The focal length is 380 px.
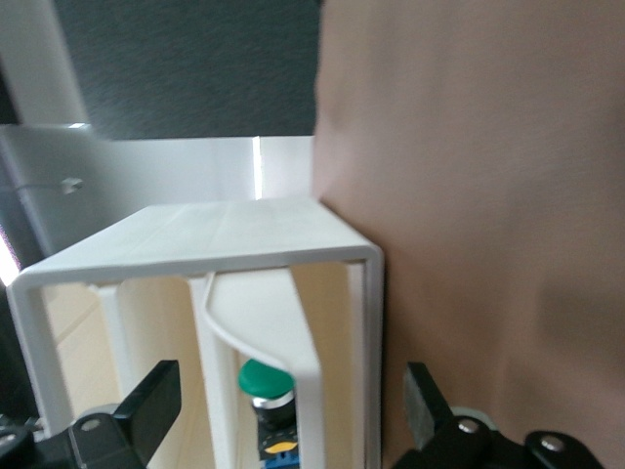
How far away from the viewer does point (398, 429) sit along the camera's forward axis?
0.320 m

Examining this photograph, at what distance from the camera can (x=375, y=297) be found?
332mm

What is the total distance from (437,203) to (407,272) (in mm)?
70

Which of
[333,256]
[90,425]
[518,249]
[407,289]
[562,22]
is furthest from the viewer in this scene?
[333,256]

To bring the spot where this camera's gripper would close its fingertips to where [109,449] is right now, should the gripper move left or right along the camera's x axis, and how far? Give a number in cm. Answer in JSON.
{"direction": "left", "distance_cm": 3.8}

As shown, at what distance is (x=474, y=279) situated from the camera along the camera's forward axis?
0.196 metres

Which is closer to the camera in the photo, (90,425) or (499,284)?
(90,425)

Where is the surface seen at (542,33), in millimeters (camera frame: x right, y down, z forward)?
(86, -77, 142)

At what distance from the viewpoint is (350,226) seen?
0.452 m

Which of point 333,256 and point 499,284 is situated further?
point 333,256

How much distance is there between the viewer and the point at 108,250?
337 mm

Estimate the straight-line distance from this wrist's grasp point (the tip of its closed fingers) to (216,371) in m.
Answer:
0.185

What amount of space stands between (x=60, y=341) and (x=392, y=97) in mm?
350

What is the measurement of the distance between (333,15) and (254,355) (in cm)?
45.5

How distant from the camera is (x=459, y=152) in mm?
204

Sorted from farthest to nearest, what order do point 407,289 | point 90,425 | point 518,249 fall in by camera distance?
1. point 407,289
2. point 518,249
3. point 90,425

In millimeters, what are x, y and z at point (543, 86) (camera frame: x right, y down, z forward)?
(87, -58, 142)

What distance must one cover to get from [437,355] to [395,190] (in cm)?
13.0

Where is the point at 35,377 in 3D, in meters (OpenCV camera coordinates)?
(-0.224, 0.111, 0.300)

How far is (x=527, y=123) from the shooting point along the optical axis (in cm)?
15.2

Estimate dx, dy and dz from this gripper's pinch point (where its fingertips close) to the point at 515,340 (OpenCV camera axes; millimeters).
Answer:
(98, -18, 1)

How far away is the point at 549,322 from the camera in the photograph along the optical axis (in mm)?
145

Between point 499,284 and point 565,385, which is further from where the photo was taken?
point 499,284

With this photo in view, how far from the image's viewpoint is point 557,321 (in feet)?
0.462

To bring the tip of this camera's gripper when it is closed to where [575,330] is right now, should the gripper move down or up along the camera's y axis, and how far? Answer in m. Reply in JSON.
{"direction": "up", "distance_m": 0.030}

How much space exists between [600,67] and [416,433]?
134 mm

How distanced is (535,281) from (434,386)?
6.2cm
